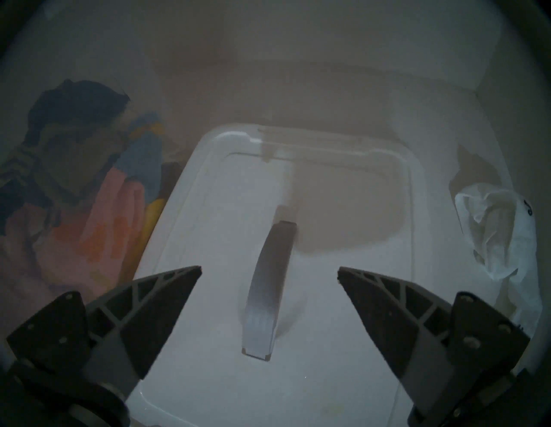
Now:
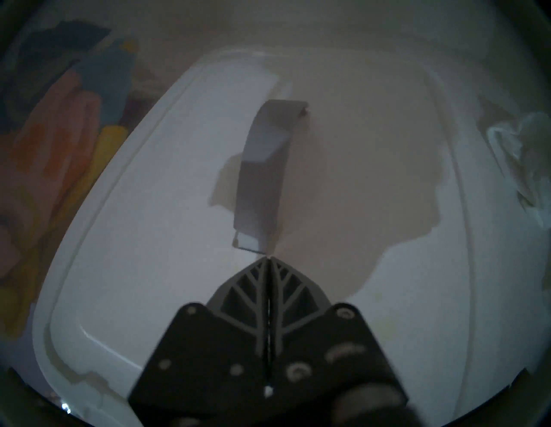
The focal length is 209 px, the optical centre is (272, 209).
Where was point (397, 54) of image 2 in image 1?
[385, 108]
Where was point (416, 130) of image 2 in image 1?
[391, 202]
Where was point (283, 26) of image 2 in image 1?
[283, 70]
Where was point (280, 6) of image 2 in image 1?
[280, 48]
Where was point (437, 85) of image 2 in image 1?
[417, 146]
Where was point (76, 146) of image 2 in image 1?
[131, 227]
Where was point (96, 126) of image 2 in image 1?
[143, 206]
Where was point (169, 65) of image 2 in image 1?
[182, 119]
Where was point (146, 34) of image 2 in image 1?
[148, 67]
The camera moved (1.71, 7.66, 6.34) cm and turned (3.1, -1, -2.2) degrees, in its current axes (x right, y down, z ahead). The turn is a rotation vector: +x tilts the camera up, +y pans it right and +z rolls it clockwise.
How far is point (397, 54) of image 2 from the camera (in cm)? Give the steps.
In image 1: (385, 108)
Lens distortion: too large to triangulate
Depth by eye ≈ 24.0 cm
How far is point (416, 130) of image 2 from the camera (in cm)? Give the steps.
In image 1: (391, 202)
Lens distortion: too large to triangulate
Depth by eye ≈ 16.2 cm
